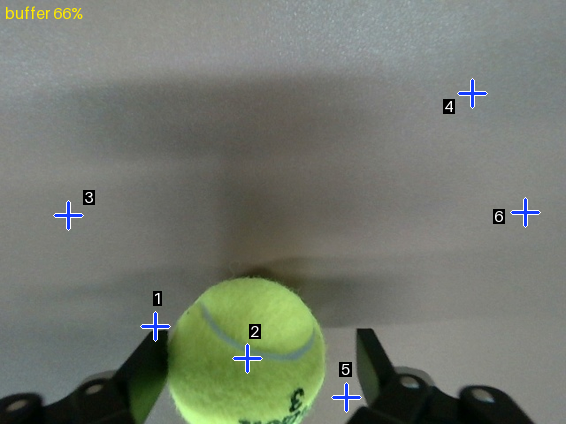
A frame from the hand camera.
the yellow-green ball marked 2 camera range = 13 centimetres
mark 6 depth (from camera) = 15 centimetres
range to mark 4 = 14 centimetres
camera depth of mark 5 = 20 centimetres
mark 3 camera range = 17 centimetres
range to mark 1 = 19 centimetres
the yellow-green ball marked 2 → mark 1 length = 9 centimetres
